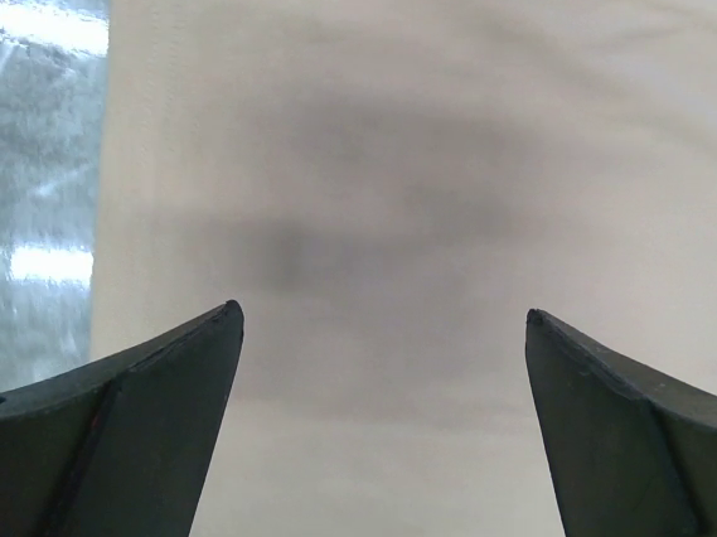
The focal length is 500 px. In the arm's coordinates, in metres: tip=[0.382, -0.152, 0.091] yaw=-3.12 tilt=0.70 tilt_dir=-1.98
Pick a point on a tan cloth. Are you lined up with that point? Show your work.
Tan cloth: pixel (393, 151)
Going straight down, the gripper lands at: (333, 258)
Gap right in the picture ≈ 0.027 m
Gap up in the picture ≈ 0.046 m
Picture right, in the arm's axes = (cos(yaw), sin(yaw)) = (cos(-3.12), sin(-3.12)) = (-1.000, -0.022)
Picture up, in the arm's axes = (-sin(yaw), cos(yaw)) = (0.022, -1.000)
Move = gap right × picture right + gap up × picture up = 0.027 × (-1.000, -0.022) + 0.046 × (0.022, -1.000) = (-0.026, -0.047) m
Goal = tip + move = (0.382, -0.152) + (-0.026, -0.047) = (0.356, -0.199) m
Length of the move = √((-0.026)² + (-0.047)²) = 0.054 m
Lined up (within 0.02 m)? 0.054 ≥ 0.02, so no
